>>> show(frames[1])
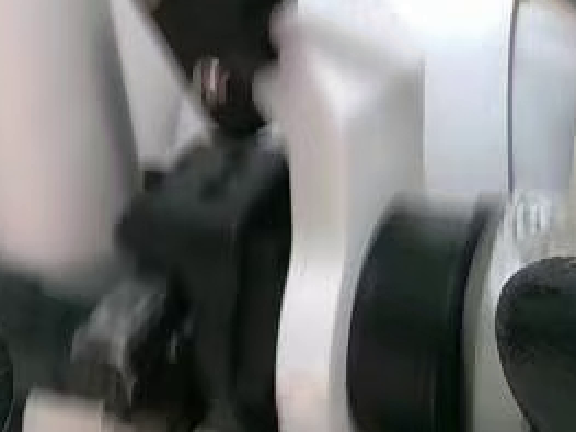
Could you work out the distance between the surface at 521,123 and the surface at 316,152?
Best guess: 97.8 cm.
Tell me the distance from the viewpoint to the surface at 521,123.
It's about 109.6 cm away.
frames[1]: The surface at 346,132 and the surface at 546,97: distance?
It's about 99.6 cm.
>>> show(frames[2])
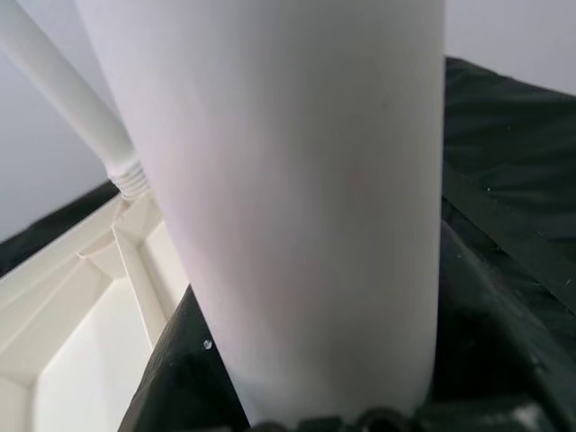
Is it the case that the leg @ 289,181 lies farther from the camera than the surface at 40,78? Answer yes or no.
no
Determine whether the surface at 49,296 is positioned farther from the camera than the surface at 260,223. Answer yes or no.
yes
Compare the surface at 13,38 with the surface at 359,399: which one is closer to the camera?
The surface at 359,399 is closer.
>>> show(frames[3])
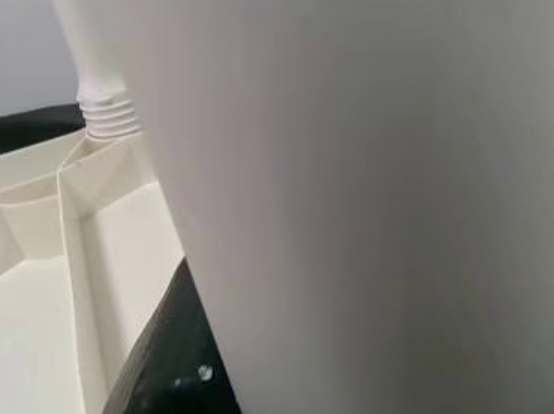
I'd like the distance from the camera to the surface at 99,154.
It's about 34.3 cm away.
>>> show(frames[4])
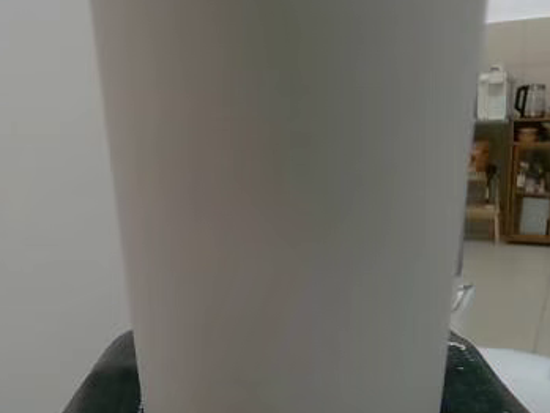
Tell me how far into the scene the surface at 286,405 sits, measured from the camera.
Roughly 5.5 cm from the viewpoint.
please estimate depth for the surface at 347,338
5.4 cm.
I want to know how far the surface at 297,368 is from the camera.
Roughly 5.4 cm.
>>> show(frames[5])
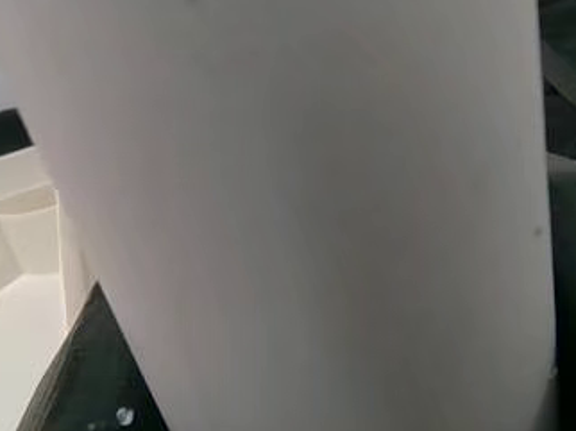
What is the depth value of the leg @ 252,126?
Maybe 5.4 cm.
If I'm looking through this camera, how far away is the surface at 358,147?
I'd say 5.5 cm.
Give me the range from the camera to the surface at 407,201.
Roughly 5.7 cm.
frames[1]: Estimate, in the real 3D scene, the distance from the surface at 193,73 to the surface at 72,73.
My estimate is 4.3 cm.
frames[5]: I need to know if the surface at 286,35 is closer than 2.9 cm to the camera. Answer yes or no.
no
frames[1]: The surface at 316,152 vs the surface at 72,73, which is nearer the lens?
The surface at 316,152, by the look of it.
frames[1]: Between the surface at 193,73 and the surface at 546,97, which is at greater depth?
My answer is the surface at 546,97.
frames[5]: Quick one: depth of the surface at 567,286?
Looks like 6.1 cm.
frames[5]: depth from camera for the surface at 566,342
Close to 6.1 cm.
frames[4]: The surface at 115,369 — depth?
It's 7.2 cm away.
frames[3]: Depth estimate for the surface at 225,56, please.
About 5.2 cm from the camera.
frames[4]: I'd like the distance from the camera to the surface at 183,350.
I'd estimate 5.5 cm.
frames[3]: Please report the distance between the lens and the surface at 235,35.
It's about 5.1 cm away.
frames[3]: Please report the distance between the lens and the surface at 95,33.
Close to 31.9 cm.
